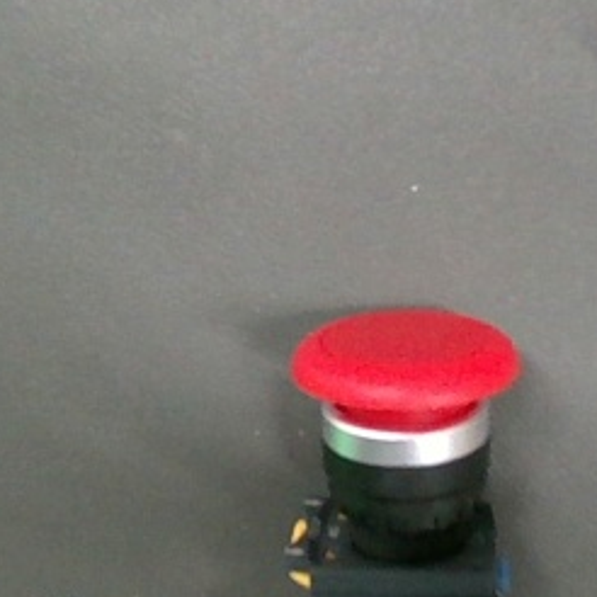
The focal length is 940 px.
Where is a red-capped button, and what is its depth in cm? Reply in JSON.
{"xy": [396, 367], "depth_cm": 15.4}
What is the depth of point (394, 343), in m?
0.163
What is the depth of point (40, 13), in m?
0.172
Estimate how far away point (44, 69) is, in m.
0.174
